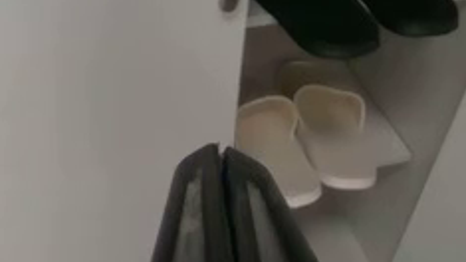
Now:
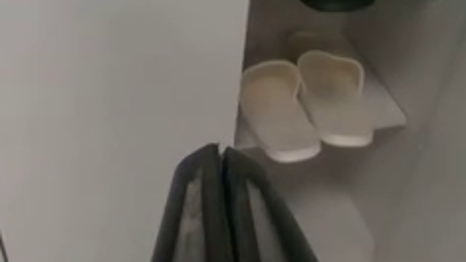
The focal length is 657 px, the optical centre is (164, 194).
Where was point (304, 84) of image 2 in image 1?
[302, 120]
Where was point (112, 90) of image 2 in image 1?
[93, 145]
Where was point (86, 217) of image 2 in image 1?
out of view
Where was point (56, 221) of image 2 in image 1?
out of view
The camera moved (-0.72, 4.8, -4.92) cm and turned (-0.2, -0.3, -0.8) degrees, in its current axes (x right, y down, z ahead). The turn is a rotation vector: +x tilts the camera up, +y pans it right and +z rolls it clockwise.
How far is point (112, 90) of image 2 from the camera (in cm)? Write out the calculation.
In image 1: (93, 145)
Lens distortion: small
With the camera's turn undone = (93, 145) rotated by (0.2, 0.3, 0.8) degrees = (97, 142)
Disparity in y = 142 - 90 = 52 px
Pixels from centre = 142 - 194 = -52 px
Depth = (focal length * move down - pixels from centre * move ahead) / disparity = (657 * 4.8 - (-52) * (-4.92)) / 52 = (3153.6 - 255.84) / 52 = 2897.76 / 52 = 55.7 cm
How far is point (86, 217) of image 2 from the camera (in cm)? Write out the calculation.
In image 1: out of view, so can't triangulate
Depth: about 67.1 cm
